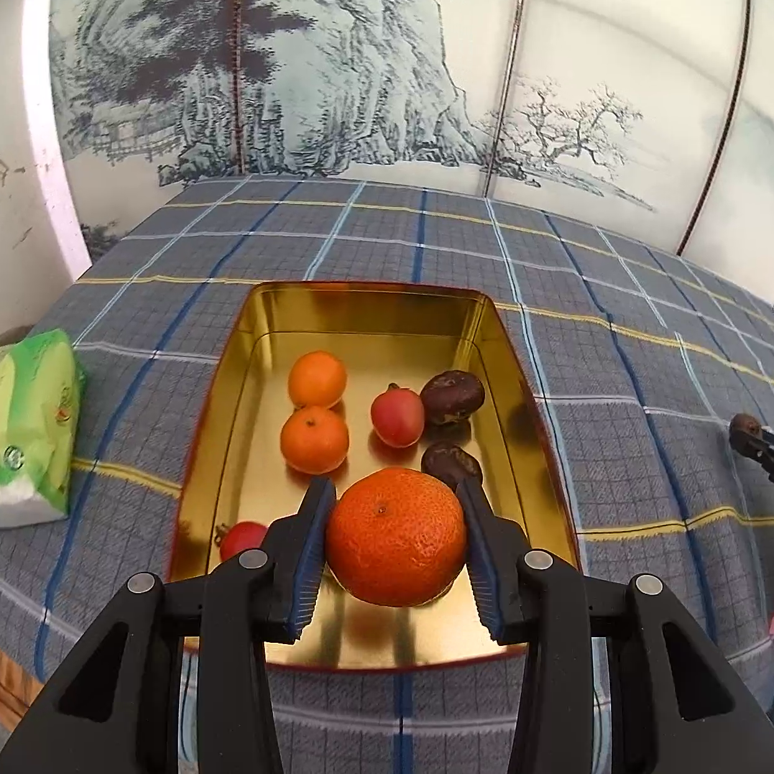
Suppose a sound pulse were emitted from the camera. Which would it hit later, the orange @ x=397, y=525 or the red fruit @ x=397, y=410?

the red fruit

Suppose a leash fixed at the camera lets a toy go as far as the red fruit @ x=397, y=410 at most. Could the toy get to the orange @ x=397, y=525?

yes

